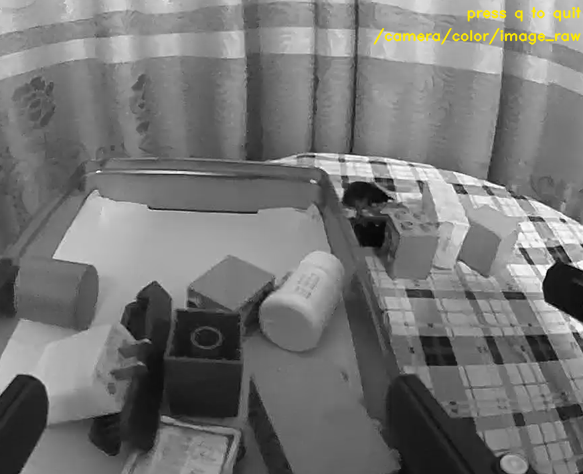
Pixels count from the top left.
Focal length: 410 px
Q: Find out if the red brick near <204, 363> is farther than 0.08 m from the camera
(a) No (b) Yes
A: (b) Yes
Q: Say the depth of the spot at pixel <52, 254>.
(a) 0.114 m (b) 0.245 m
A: (b) 0.245 m
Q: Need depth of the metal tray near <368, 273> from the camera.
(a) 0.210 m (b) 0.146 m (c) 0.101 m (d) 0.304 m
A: (a) 0.210 m
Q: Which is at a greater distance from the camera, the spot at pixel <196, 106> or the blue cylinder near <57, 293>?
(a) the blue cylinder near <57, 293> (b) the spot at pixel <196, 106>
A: (b) the spot at pixel <196, 106>
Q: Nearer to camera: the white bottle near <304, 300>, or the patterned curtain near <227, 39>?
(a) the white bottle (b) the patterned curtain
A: (a) the white bottle
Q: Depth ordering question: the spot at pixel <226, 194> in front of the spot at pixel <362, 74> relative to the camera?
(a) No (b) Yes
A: (b) Yes
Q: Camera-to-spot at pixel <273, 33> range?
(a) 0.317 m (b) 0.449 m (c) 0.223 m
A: (b) 0.449 m
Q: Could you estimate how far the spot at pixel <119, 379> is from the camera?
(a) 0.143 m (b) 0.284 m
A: (a) 0.143 m
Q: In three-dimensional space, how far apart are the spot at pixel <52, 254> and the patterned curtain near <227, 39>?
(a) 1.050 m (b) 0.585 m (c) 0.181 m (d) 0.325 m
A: (d) 0.325 m
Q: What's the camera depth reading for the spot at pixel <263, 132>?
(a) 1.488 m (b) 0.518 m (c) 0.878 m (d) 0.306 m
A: (b) 0.518 m
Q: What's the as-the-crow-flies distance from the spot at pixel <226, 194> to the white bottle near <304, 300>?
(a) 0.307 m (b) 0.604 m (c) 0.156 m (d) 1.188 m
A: (c) 0.156 m
